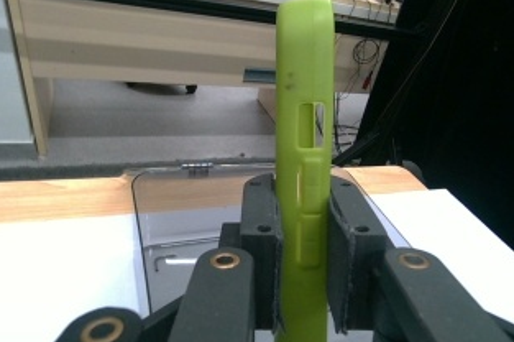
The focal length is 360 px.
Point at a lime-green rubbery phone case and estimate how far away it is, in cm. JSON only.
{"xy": [306, 15], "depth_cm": 8.6}
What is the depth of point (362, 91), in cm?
174.2
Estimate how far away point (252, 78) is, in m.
1.504
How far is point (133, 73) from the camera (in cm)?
133.8
